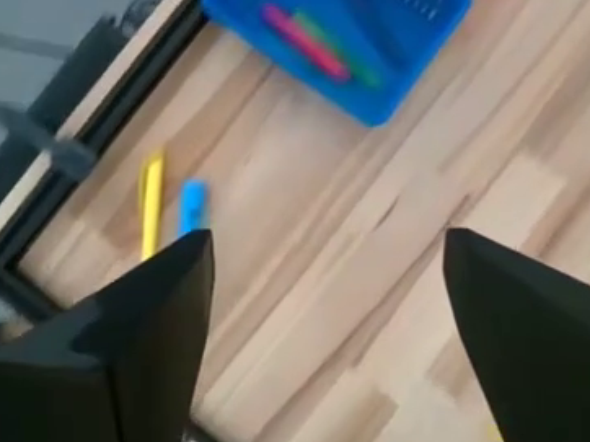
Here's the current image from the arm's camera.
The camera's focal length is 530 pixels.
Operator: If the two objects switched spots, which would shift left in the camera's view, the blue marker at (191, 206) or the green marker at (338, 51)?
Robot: The green marker
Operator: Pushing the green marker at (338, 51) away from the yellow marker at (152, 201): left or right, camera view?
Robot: Right
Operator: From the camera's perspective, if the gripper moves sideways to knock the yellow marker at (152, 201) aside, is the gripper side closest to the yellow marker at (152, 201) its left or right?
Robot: Left
